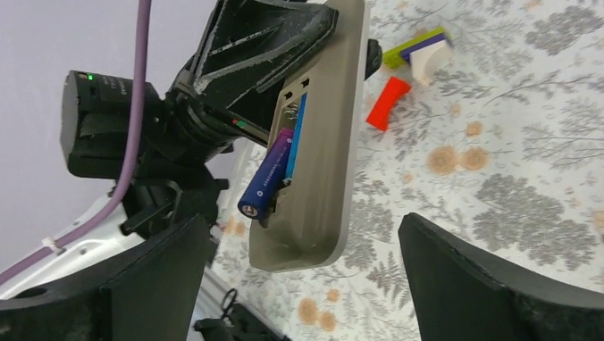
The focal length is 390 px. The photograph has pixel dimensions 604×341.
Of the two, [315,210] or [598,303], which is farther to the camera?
[315,210]

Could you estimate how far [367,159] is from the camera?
0.582 metres

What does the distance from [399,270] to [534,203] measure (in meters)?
0.183

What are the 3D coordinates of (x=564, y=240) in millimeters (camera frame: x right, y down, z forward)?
(274, 73, 396)

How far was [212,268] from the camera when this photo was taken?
77.4cm

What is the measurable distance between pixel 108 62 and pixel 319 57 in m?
0.589

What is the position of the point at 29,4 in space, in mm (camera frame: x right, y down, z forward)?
(-388, -237, 550)

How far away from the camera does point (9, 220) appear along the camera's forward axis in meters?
0.607

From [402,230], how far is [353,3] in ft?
0.348

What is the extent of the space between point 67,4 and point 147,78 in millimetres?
159

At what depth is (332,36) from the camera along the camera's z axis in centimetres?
17.0

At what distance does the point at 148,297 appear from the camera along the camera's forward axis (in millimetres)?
94

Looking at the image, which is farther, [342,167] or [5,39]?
[5,39]

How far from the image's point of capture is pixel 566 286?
0.080m

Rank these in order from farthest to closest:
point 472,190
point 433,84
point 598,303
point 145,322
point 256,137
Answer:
point 433,84, point 472,190, point 256,137, point 145,322, point 598,303

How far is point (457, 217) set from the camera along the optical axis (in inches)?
18.69

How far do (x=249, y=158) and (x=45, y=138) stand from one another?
343 mm

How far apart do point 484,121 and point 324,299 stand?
336 millimetres

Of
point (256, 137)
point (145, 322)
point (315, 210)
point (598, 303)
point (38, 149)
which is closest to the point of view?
point (598, 303)

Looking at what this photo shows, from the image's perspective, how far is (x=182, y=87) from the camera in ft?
0.696

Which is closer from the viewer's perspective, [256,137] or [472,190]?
[256,137]

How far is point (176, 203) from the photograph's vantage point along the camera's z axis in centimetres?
30.7

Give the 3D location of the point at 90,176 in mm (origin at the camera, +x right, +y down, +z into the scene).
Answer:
(-151, 4, 276)
